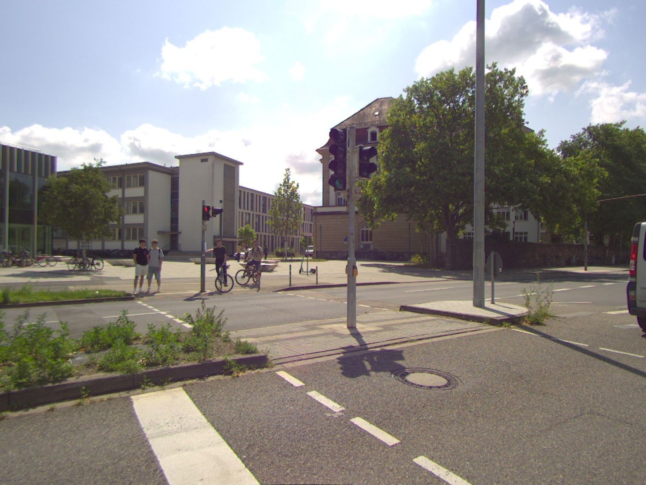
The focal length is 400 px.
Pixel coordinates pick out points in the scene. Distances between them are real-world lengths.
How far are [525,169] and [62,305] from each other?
30.1 meters

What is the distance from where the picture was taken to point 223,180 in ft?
173

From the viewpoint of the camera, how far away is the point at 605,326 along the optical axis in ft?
24.1

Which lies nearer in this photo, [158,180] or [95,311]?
[95,311]

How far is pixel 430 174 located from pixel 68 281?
26065 millimetres

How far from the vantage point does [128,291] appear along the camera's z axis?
12459 millimetres

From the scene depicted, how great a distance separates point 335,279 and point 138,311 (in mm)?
10864

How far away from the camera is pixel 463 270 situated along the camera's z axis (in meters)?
26.6

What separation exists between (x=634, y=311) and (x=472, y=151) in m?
4.42

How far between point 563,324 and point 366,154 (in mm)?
4743

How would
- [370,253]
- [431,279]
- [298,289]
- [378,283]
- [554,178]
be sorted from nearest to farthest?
[298,289] < [378,283] < [431,279] < [554,178] < [370,253]

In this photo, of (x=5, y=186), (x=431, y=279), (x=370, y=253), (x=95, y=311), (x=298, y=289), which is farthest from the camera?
(x=370, y=253)

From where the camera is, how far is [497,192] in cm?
2806

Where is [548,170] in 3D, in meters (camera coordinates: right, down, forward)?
(16.66, -5.12, 30.09)

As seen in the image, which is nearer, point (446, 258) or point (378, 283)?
point (378, 283)

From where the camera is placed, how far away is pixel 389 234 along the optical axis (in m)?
50.0

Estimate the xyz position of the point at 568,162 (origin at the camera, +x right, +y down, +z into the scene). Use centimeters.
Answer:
(1944, -611, 3227)

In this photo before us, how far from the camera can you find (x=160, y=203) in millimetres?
50781

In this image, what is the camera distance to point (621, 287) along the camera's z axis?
6.99m

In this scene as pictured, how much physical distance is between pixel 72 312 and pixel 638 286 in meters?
11.0

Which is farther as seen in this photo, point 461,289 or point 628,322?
point 461,289

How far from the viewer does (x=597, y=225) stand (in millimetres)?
51454

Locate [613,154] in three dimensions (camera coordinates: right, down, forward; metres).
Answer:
(34.62, -10.05, 48.76)
